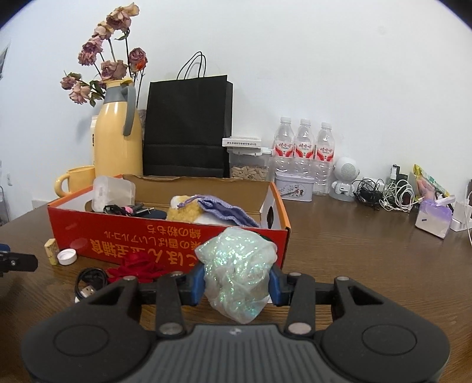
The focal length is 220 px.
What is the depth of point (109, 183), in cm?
33.5
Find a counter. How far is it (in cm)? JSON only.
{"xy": [368, 244], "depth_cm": 34.2}
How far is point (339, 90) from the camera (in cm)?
57.0
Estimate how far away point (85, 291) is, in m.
0.162
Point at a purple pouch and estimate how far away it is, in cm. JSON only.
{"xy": [224, 210], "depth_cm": 25.0}
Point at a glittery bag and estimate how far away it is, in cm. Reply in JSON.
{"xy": [237, 274], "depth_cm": 11.8}
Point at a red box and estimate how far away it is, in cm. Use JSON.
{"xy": [165, 240], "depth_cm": 22.3}
